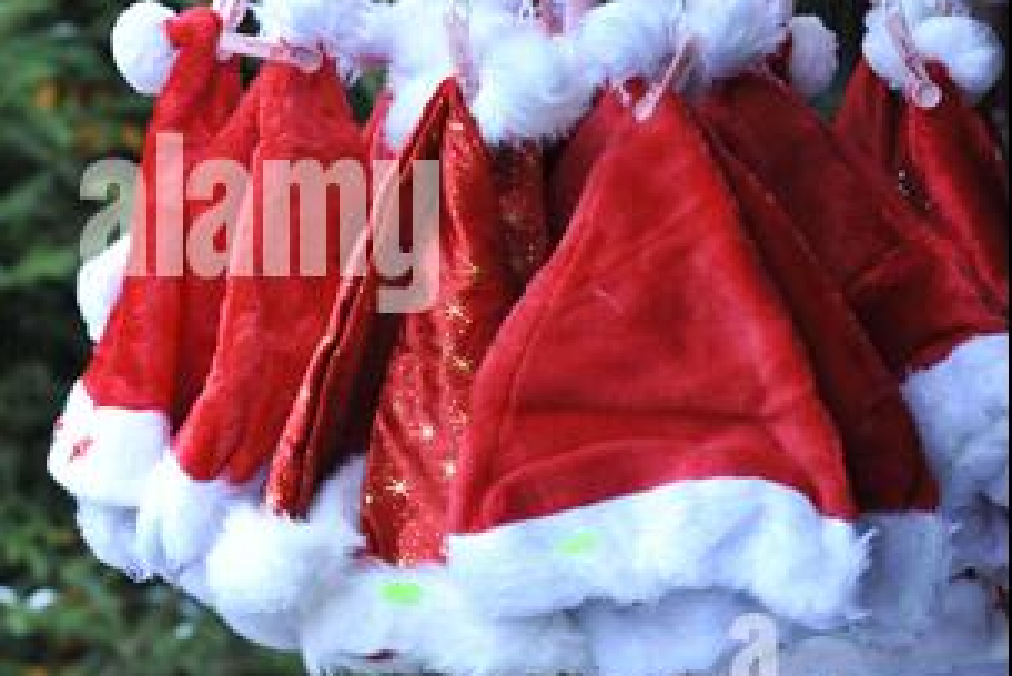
Looking at the white pom-pom at pixel [530, 88], how wide is it (m)? Use a full sentence. Answer: The white pom-pom at pixel [530, 88] has a width of 0.07 metres.
What's the end-to-end length of the white fur trim at pixel [670, 554] (m)? Use a full sentence. Answer: The estimate for the length of the white fur trim at pixel [670, 554] is 0.23 metres.
